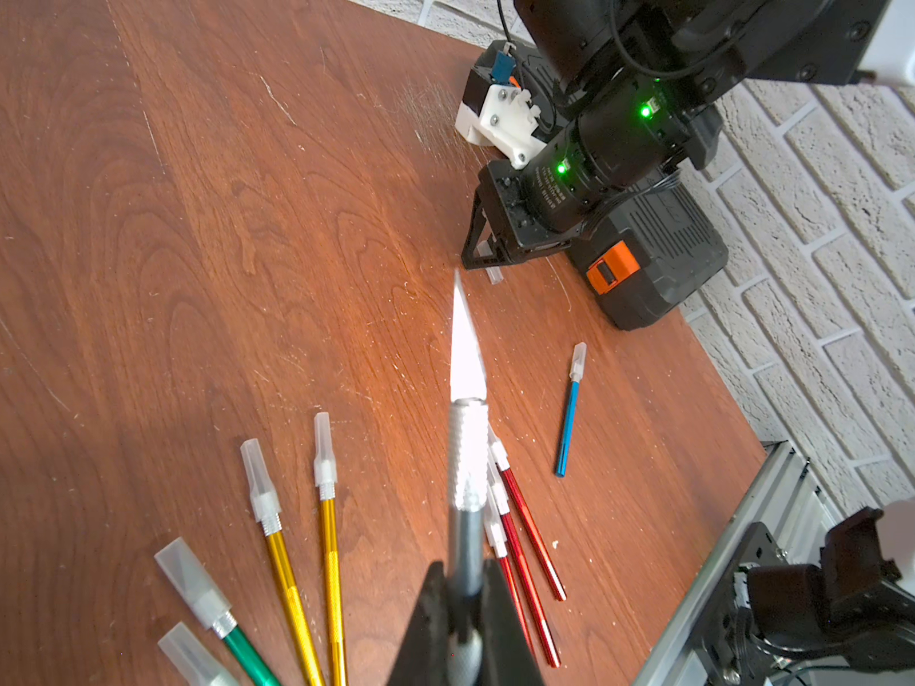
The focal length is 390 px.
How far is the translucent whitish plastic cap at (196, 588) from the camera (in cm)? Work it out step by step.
True span ≈ 4.0 cm
Endpoints: (166, 545), (218, 618)
Apparent span = √((218 − 166)² + (618 − 545)²) = 90 px
Distance from the camera = focal length × true span ÷ apparent span = 390 × 4.0 ÷ 90 = 17.3 cm
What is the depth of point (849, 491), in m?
0.559
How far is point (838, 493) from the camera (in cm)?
56.9
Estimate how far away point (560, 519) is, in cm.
31.0
